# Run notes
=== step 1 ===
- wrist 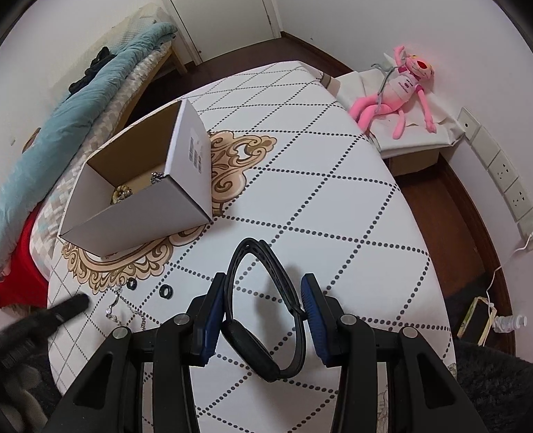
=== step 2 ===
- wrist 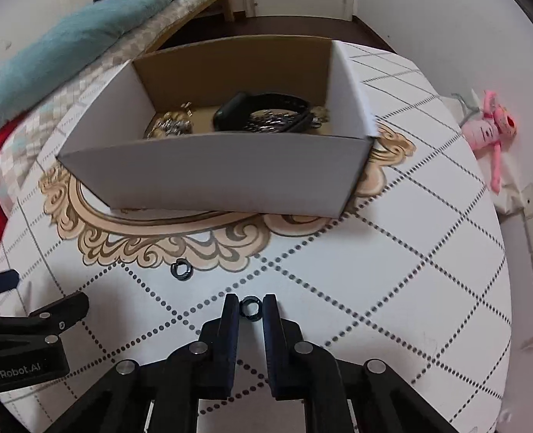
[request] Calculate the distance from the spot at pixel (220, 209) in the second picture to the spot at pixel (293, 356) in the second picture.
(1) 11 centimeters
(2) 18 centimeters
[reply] 1
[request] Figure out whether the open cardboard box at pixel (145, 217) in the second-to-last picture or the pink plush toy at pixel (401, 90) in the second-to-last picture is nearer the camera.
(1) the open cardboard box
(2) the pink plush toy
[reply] 1
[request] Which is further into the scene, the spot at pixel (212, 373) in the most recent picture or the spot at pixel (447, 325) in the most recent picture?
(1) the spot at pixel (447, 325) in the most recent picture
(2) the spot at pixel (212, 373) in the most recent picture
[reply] 1
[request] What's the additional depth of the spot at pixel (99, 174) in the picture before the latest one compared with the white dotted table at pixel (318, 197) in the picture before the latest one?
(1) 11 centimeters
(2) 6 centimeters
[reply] 2
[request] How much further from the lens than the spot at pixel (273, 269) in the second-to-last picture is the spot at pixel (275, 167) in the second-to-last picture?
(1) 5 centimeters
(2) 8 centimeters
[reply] 2
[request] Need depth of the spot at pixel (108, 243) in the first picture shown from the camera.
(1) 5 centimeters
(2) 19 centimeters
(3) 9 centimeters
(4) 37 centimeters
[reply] 2
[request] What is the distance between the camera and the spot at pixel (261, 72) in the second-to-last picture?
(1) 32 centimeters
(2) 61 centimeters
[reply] 1
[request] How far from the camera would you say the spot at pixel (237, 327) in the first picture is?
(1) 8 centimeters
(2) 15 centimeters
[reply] 1
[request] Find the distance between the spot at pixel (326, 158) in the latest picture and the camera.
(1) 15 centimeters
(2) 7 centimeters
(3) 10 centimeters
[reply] 3
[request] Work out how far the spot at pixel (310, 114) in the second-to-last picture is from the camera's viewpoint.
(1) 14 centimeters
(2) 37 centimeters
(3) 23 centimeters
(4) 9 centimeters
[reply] 3
